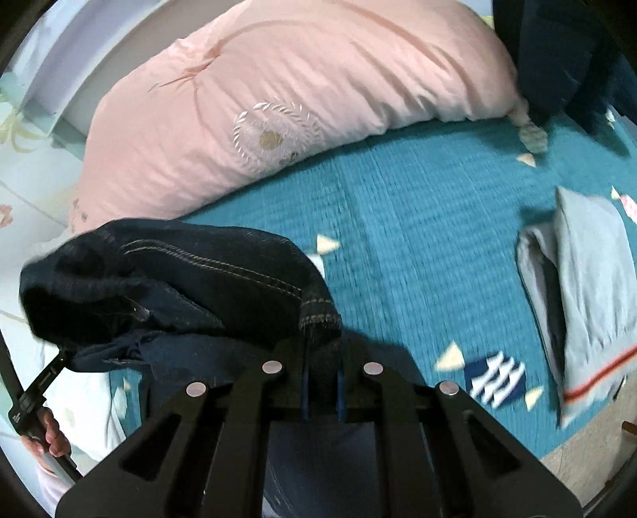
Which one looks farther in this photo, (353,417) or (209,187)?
(209,187)

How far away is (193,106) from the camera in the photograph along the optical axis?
282 mm

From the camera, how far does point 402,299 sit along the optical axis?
30.8cm

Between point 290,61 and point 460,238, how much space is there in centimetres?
32.8

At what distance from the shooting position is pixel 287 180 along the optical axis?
0.42 meters

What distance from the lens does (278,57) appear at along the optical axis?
237 mm

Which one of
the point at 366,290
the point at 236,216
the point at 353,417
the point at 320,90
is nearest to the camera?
the point at 353,417

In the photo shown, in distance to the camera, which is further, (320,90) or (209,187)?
(209,187)

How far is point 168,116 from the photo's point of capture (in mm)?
296

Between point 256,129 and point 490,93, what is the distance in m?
0.35

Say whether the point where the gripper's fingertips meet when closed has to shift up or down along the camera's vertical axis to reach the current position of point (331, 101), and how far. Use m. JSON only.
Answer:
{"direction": "up", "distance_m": 0.238}

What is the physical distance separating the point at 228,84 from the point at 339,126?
16.9 cm

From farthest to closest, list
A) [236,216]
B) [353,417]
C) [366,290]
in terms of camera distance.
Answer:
[236,216] → [366,290] → [353,417]

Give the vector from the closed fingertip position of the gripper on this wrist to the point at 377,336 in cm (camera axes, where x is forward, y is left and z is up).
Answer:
(17.3, -7.3, -6.0)

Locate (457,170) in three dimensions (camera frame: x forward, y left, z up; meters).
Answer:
(0.326, -0.217, 0.142)

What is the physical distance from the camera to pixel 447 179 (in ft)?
1.08

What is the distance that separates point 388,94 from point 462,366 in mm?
357

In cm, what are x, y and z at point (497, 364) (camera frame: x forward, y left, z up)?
(23.4, -22.6, -13.1)

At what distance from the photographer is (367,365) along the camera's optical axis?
8.4 centimetres

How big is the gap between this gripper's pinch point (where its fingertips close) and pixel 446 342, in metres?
0.22

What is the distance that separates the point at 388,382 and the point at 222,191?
388mm

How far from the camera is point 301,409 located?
0.223 ft

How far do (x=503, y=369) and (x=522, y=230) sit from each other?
197mm

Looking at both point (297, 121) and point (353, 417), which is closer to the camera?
point (353, 417)

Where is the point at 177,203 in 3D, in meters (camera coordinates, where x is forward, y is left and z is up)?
(0.376, 0.249, 0.101)

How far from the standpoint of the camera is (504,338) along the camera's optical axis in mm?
241

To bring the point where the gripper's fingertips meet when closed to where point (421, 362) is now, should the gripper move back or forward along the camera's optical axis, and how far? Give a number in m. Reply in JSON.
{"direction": "forward", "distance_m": 0.144}
